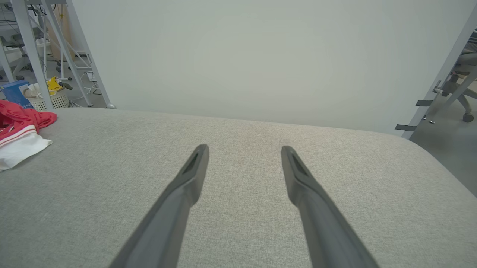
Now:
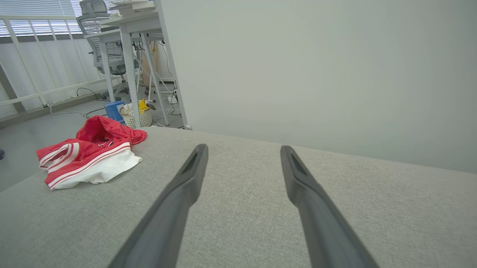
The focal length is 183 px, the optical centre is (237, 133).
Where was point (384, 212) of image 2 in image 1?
[267, 158]
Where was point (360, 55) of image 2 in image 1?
[266, 34]
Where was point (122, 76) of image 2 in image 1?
[21, 48]
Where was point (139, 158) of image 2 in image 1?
[48, 141]
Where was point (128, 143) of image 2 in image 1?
[32, 126]
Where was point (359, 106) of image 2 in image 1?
[268, 80]
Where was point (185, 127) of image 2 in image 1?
[108, 106]
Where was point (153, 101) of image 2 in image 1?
[69, 79]
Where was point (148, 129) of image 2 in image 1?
[58, 110]
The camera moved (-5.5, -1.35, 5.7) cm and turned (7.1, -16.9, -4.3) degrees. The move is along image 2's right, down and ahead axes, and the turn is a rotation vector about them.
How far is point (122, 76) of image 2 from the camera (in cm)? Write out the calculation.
Same point in image 1: (21, 48)
Lens distortion: too large to triangulate
Depth by eye ≈ 265.8 cm
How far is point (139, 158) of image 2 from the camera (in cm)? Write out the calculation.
Same point in image 1: (48, 141)
Lens distortion: too large to triangulate
Depth by eye ≈ 39.9 cm
